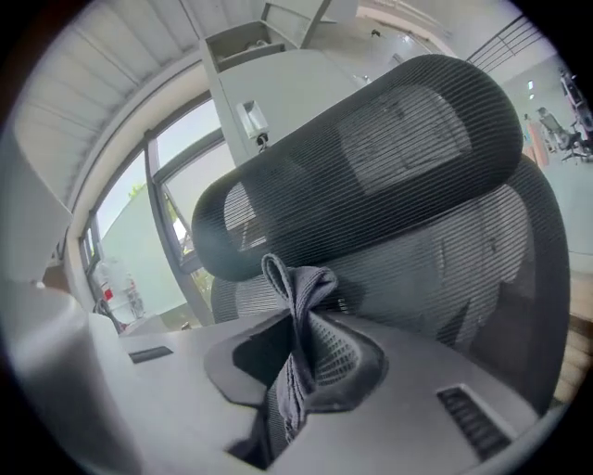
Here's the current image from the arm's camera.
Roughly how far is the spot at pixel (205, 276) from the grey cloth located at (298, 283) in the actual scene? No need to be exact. 1.27 m
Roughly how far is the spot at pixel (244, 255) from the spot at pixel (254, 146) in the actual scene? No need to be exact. 0.21 m
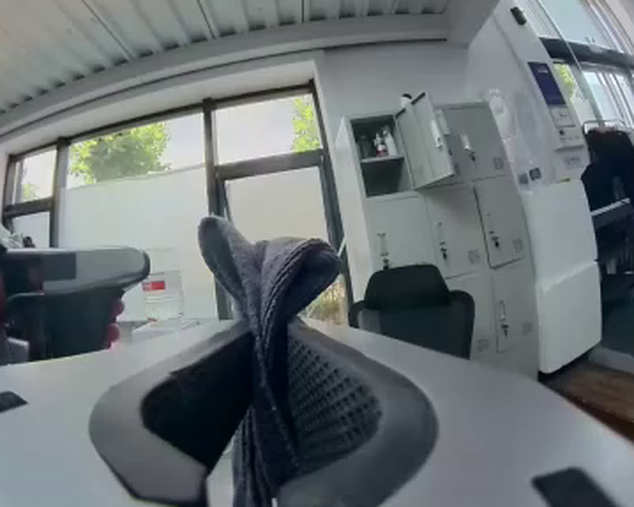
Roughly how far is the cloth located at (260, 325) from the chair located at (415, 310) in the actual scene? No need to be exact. 1.22 m
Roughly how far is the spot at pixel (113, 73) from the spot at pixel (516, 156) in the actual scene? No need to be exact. 3.12 m
